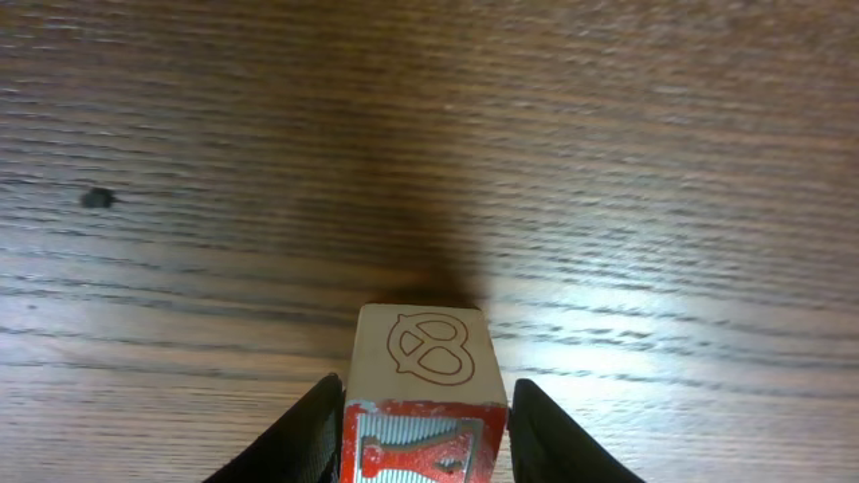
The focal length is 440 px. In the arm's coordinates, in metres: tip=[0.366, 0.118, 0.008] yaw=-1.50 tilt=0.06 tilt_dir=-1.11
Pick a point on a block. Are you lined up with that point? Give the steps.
Block: at (424, 415)
Where the gripper would land: (424, 400)
Offset right in the image ~ -0.001 m
Offset up in the image ~ 0.011 m (as if seen from straight overhead; perspective puts the point's pixel below the landing spot)
Image right, in the arm's axes = (cos(yaw), sin(yaw)) = (cos(-1.50), sin(-1.50)) = (0.071, -0.997)
Image up, in the arm's axes = (-sin(yaw), cos(yaw)) = (0.997, 0.071)
Move = offset right * image right + offset up * image up = -0.001 * (0.071, -0.997) + 0.011 * (0.997, 0.071) = (0.011, 0.002) m
New position = tip + move = (0.366, 0.118) + (0.011, 0.002) = (0.377, 0.120) m
Length of the move = sqrt(0.011**2 + 0.002**2) = 0.011 m
Lined up (within 0.02 m)? 0.011 < 0.02, so yes
